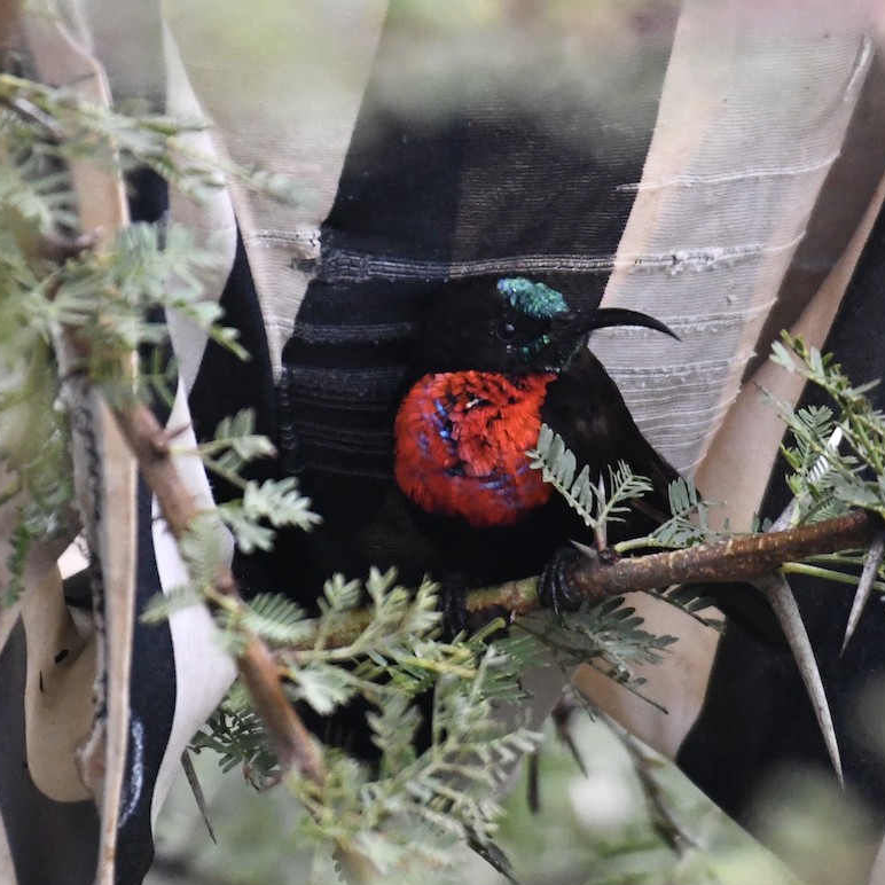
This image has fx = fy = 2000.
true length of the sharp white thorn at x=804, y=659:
4.0 cm
